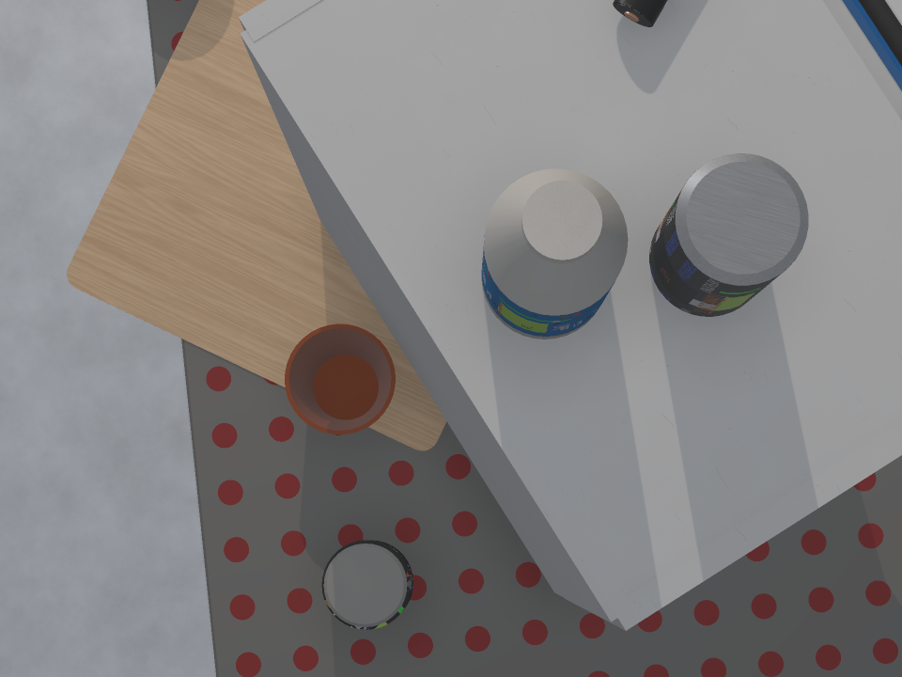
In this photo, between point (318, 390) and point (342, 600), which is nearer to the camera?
point (342, 600)

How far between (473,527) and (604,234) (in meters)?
0.78

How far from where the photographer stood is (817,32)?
105.1cm

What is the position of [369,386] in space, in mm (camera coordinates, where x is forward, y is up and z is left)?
(1649, -35, 58)

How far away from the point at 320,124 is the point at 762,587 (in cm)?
71.1

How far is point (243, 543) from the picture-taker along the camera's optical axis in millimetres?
1645

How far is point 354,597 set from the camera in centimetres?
152.9

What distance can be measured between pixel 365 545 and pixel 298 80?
54.6 cm

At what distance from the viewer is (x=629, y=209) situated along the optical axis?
1.04 m

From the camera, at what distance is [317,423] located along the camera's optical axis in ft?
5.16

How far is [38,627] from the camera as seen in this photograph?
229.8cm

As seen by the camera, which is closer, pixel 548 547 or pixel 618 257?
pixel 618 257

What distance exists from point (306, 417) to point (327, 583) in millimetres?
117

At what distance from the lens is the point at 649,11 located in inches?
40.68

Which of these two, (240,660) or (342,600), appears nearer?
(342,600)

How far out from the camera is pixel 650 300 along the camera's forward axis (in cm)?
104.1

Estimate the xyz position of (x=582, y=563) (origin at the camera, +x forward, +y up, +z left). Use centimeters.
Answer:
(103.0, -10.1, -5.9)
